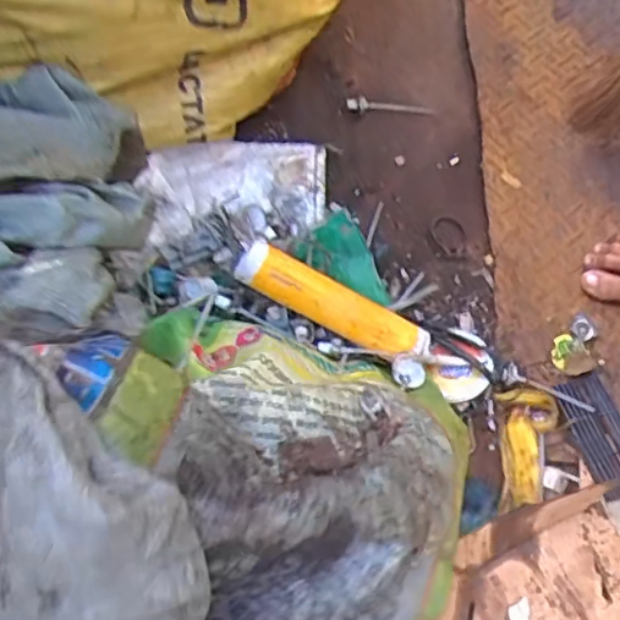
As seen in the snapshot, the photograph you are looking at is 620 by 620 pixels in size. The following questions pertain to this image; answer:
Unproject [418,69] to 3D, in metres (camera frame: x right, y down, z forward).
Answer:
(0.151, -0.333, 1.003)

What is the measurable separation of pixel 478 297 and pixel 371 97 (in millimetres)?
306

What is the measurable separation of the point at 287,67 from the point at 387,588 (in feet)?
1.96

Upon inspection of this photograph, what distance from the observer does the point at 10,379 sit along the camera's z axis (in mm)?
406

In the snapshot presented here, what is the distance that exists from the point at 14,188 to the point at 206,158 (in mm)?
342

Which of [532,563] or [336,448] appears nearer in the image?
[336,448]

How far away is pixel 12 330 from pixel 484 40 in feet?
2.37

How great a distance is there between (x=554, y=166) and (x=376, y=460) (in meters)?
0.54

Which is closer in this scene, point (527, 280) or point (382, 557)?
point (382, 557)

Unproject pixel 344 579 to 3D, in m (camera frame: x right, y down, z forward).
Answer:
(0.026, 0.203, 0.551)

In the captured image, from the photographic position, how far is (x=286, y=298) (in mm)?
745

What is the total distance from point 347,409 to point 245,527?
0.18 metres

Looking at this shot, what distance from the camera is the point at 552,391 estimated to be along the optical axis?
2.655ft

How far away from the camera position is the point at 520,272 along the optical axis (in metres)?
0.88

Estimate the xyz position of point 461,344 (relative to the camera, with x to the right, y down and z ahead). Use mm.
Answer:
(171, 39, 819)

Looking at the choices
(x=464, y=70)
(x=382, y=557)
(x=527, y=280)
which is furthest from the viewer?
(x=464, y=70)

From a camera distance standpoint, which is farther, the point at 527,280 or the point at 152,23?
the point at 527,280

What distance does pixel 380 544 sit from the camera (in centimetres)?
56.3

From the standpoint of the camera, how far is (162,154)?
866mm

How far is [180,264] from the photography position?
31.96 inches

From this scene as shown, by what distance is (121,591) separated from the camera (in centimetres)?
39.7

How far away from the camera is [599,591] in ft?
2.26

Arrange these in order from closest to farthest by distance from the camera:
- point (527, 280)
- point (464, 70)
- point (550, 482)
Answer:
point (550, 482)
point (527, 280)
point (464, 70)
